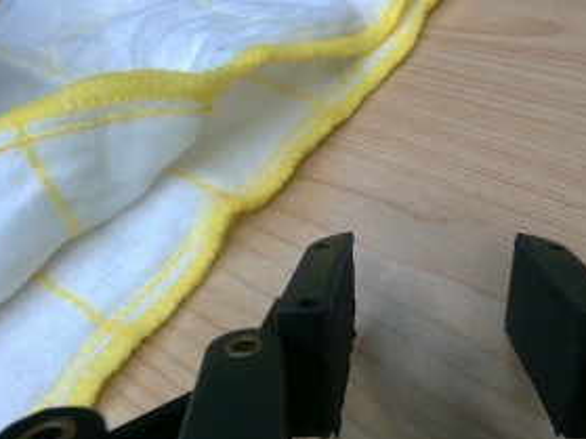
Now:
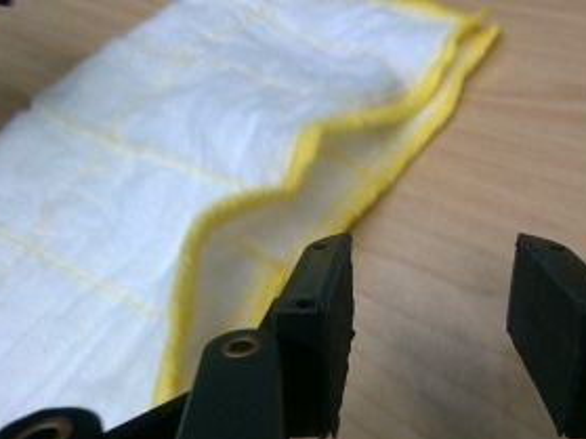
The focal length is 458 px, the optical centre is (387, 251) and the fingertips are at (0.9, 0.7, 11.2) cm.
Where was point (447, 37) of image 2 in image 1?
out of view
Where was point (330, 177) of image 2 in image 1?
[283, 110]
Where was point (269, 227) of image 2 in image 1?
[218, 157]
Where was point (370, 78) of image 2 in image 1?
[326, 9]
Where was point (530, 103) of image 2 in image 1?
[492, 38]
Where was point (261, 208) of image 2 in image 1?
[207, 136]
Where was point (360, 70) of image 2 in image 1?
[316, 2]
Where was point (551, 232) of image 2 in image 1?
[509, 161]
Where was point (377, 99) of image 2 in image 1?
[332, 29]
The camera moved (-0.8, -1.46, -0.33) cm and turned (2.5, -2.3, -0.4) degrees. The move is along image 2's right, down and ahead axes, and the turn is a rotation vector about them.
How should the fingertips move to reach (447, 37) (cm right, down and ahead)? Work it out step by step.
Match in image 1: out of view, so can't triangulate
Estimated depth ≈ 18.6 cm
Right of the camera = (x - centre x) · depth / focal length = (447 - 387) · 18.6 / 458 = 2.4 cm
Down from the camera = (y - centre y) · depth / focal length = (37 - 251) · 18.6 / 458 = -8.7 cm
From the fingertips = (right, down, depth) - fingertips = (2.4, -8.7, 18.6) - (0.9, 0.7, 11.2) = (1.5, -9.4, 7.4) cm
If I closed now, would that point be between the fingertips? no
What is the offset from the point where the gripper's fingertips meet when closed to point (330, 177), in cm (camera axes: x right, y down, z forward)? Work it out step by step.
Match in image 1: (283, 110)
Lens distortion: small
With the camera's turn undone = (283, 110) rotated by (-2.5, 2.3, 0.4) degrees = (304, 132)
Shift in y = 132 - 177 = -45 px
Pixels from centre = 132 - 251 = -119 px
Depth = (focal length · move down - pixels from centre · move ahead) / shift = (458 · (-1.46) - (-119) · (-0.33)) / (-45) = (-668.68 - 39.27) / (-45) = -707.95 / (-45) = 15.7 cm
Right of the camera = (x - centre x) · depth / focal length = (330 - 387) · 15.7 / 458 = -2.0 cm
Down from the camera = (y - centre y) · depth / focal length = (177 - 251) · 15.7 / 458 = -2.5 cm
From the fingertips = (right, down, depth) - fingertips = (-2.0, -2.5, 15.7) - (0.9, 0.7, 11.2) = (-2.9, -3.2, 4.5) cm
If I closed now, would that point be between the fingertips? no
